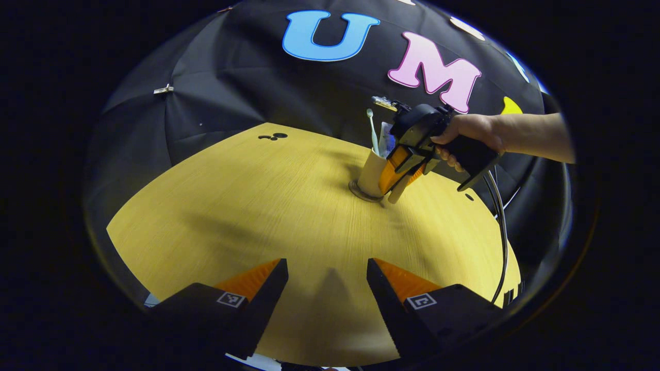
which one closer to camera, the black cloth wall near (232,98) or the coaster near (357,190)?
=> the coaster
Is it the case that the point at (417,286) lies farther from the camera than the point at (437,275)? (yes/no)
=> no
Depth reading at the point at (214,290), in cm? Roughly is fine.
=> 7 cm
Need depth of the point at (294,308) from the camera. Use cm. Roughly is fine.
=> 13 cm
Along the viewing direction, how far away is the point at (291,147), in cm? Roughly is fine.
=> 47 cm
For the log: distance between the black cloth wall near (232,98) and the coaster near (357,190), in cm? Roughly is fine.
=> 59 cm
